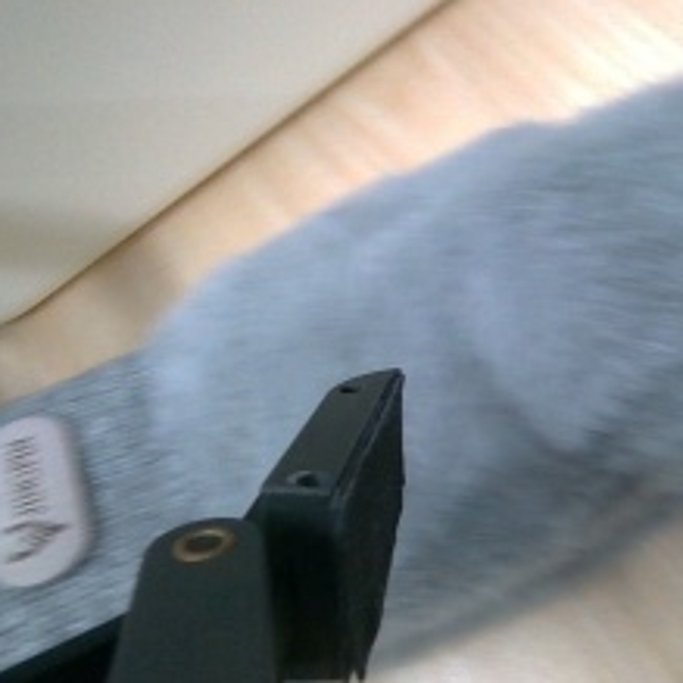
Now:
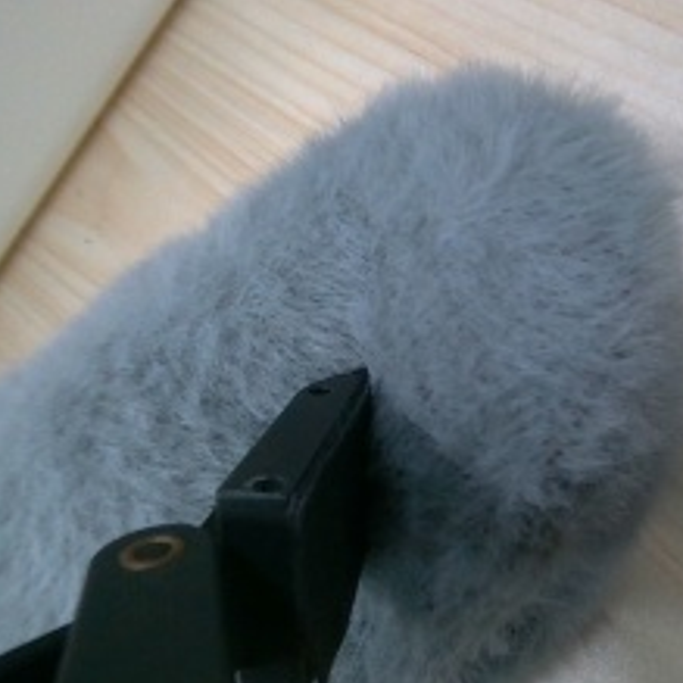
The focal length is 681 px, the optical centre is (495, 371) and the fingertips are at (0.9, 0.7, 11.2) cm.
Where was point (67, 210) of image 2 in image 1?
[363, 90]
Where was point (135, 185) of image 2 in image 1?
[431, 87]
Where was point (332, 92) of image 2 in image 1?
[620, 64]
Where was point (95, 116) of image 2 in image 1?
[400, 30]
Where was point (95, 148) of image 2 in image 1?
[396, 51]
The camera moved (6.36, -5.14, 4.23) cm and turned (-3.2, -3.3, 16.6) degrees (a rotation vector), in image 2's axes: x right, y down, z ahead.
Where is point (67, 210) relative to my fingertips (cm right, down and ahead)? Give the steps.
Match in image 1: (363, 90)
Lens distortion: small
With the camera's turn undone = (363, 90) rotated by (3.2, 3.3, -16.6) degrees = (319, 94)
Disparity in x = 319 − 67 = 252 px
Pixels from centre = 319 − 495 = -176 px
Depth = (focal length × move right − pixels from centre × move ahead) ÷ disparity = (681 × 6.36 − (-176) × 4.23) ÷ 252 = (4331.16 − (-744.48)) ÷ 252 = 5075.64 ÷ 252 = 20.1 cm
Right of the camera ≈ -12.8 cm
Down from the camera ≈ -4.8 cm
From the fingertips = (right, down, depth) − fingertips = (-12.8, -4.8, 20.1) − (0.9, 0.7, 11.2) = (-13.7, -5.5, 8.9) cm
Between the fingers? no
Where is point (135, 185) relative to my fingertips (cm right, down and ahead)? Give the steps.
Match in image 1: (431, 87)
Lens distortion: small
With the camera's turn undone = (431, 87) rotated by (3.2, 3.3, -16.6) degrees = (384, 69)
Disparity in x = 384 − 135 = 249 px
Pixels from centre = 384 − 495 = -111 px
Depth = (focal length × move right − pixels from centre × move ahead) ÷ disparity = (681 × 6.36 − (-111) × 4.23) ÷ 249 = (4331.16 − (-469.53)) ÷ 249 = 4800.69 ÷ 249 = 19.3 cm
Right of the camera = (x − centre x) × depth ÷ focal length = (135 − 495) × 19.3 ÷ 681 = -10.2 cm
Down from the camera = (y − centre y) × depth ÷ focal length = (185 − 371) × 19.3 ÷ 681 = -5.3 cm
From the fingertips = (right, down, depth) − fingertips = (-10.2, -5.3, 19.3) − (0.9, 0.7, 11.2) = (-11.1, -6.0, 8.1) cm
Between the fingers? no
